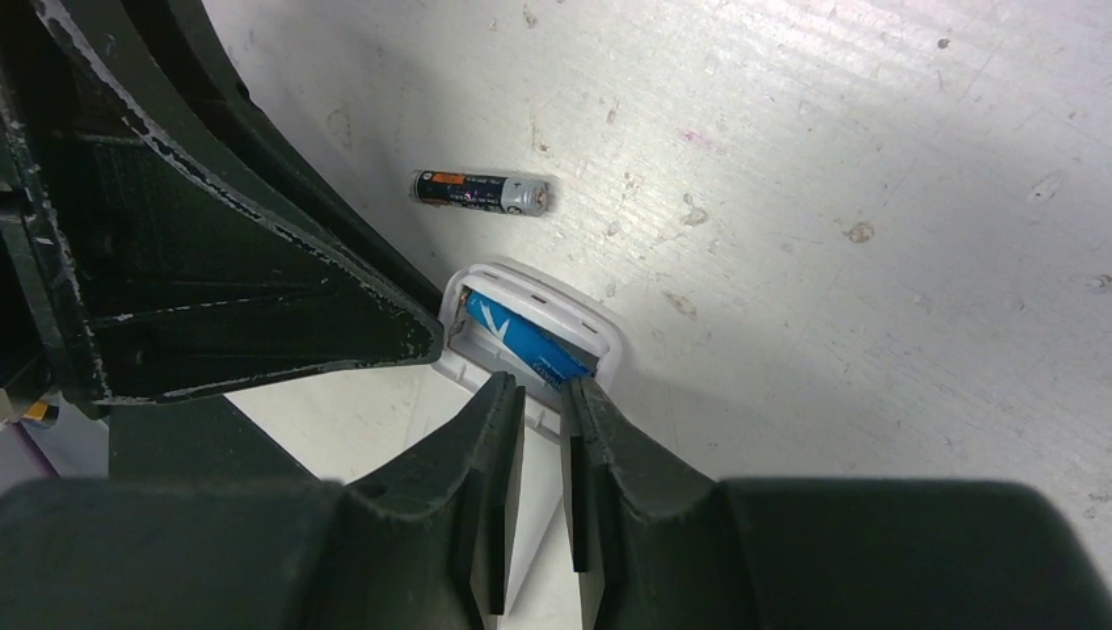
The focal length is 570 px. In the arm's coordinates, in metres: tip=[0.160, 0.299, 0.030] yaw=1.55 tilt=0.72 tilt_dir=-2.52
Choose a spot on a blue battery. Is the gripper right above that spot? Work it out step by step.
Blue battery: at (519, 334)
Spot straight below the gripper: (556, 370)
Error right in the picture ≈ -0.011 m
Error up in the picture ≈ 0.009 m
Picture right, in the arm's axes = (cos(yaw), sin(yaw)) = (cos(1.55), sin(1.55)) = (0.021, 1.000)
Picture up, in the arm's axes = (-sin(yaw), cos(yaw)) = (-1.000, 0.021)
Move = error right * picture right + error up * picture up = -0.011 * (0.021, 1.000) + 0.009 * (-1.000, 0.021) = (-0.009, -0.011) m
Goal = tip + move = (0.160, 0.299) + (-0.009, -0.011) = (0.151, 0.288) m
Length of the move = sqrt((-0.009)^2 + (-0.011)^2) = 0.014 m
Lined up (within 0.02 m)? 0.014 < 0.02, so yes
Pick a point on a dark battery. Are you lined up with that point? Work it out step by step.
Dark battery: at (508, 196)
Spot straight below the gripper: (556, 370)
Error right in the picture ≈ -0.016 m
Error up in the picture ≈ 0.047 m
Picture right, in the arm's axes = (cos(yaw), sin(yaw)) = (cos(1.55), sin(1.55)) = (0.021, 1.000)
Picture up, in the arm's axes = (-sin(yaw), cos(yaw)) = (-1.000, 0.021)
Move = error right * picture right + error up * picture up = -0.016 * (0.021, 1.000) + 0.047 * (-1.000, 0.021) = (-0.047, -0.015) m
Goal = tip + move = (0.160, 0.299) + (-0.047, -0.015) = (0.113, 0.284) m
Length of the move = sqrt((-0.047)^2 + (-0.015)^2) = 0.049 m
Lined up (within 0.02 m)? 0.049 >= 0.02, so no
